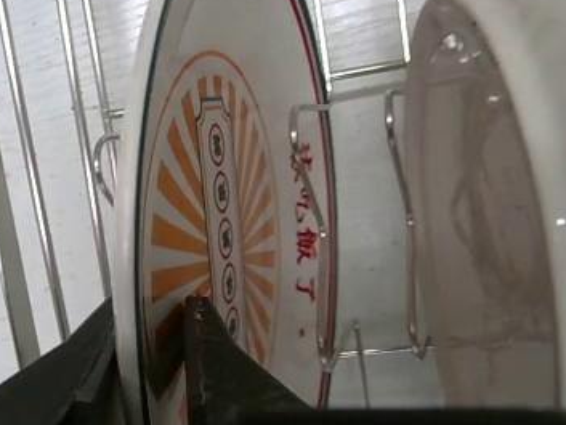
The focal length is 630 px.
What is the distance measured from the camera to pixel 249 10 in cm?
16.8

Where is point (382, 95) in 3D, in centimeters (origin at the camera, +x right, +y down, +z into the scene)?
(3.9, -4.7, 26.8)

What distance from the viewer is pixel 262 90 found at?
181 mm

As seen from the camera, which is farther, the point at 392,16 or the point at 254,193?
the point at 392,16

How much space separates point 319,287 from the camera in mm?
226

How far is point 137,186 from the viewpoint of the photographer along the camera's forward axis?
0.11 m

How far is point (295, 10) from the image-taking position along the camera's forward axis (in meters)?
0.19

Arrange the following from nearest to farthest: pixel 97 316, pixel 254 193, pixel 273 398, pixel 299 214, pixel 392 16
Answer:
pixel 273 398 → pixel 97 316 → pixel 254 193 → pixel 299 214 → pixel 392 16

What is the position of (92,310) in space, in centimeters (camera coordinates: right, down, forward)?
(-8.8, 4.5, 27.9)

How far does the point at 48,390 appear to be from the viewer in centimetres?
8.2

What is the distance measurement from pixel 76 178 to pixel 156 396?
0.598 feet

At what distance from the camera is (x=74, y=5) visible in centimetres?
26.5

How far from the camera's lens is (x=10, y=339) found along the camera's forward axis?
28.1cm

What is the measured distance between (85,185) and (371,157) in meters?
0.12

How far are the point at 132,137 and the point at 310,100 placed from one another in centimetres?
10.9

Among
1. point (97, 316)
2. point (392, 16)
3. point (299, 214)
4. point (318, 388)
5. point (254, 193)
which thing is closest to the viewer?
point (97, 316)

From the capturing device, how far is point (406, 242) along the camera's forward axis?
274 millimetres

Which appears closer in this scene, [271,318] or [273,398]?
[273,398]

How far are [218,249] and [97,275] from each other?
0.453ft

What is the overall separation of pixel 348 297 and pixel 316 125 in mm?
93

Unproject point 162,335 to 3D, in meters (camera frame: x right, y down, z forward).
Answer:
(-0.023, 0.024, 0.119)

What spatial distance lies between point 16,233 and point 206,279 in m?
0.17

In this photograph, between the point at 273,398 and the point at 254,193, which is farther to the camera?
the point at 254,193
